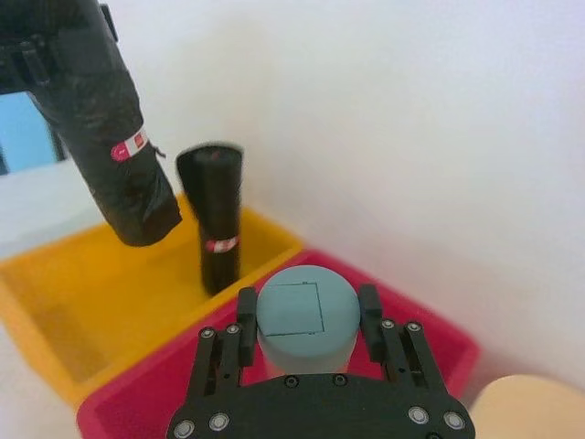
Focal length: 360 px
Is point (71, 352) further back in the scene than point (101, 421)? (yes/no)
Yes
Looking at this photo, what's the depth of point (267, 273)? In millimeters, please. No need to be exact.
The depth is 337mm.
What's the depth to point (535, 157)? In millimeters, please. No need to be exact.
Approximately 226mm.
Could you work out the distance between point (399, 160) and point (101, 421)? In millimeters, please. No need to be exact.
272mm or so.
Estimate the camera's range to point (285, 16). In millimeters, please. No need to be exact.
The camera is 304mm from point (285, 16).
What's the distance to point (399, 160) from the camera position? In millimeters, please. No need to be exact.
I'd estimate 286mm.
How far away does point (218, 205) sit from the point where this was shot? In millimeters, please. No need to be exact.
Around 327mm.
